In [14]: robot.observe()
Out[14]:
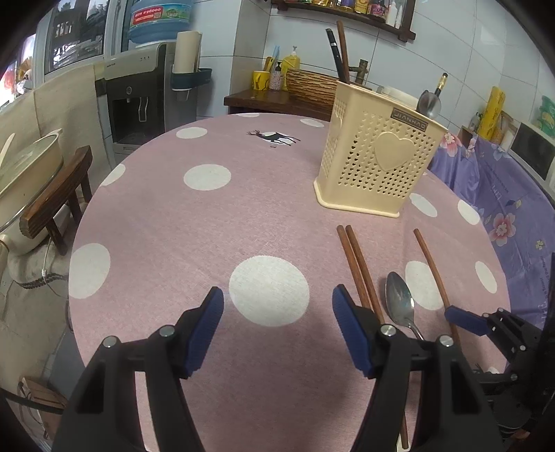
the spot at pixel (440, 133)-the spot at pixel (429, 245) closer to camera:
the spot at pixel (440, 133)
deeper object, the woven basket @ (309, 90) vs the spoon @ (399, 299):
the woven basket
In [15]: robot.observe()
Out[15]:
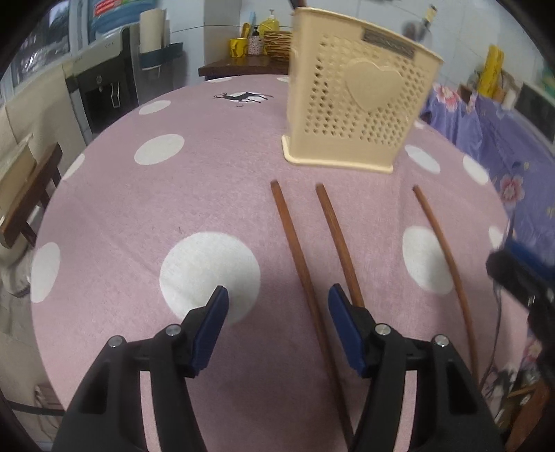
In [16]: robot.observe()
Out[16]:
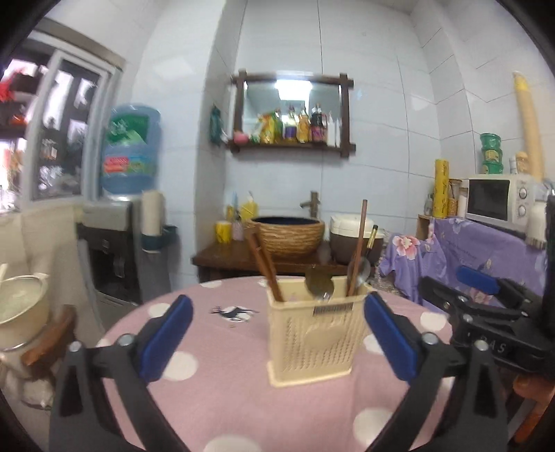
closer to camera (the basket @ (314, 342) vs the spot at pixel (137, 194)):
the basket @ (314, 342)
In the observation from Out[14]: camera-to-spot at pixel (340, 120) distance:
20cm
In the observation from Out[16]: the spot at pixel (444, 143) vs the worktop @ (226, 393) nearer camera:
the worktop @ (226, 393)
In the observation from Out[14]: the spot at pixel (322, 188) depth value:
28cm
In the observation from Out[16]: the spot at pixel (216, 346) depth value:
35cm
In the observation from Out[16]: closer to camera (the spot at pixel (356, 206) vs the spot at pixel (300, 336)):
the spot at pixel (300, 336)
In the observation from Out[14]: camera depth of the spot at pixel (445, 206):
36cm
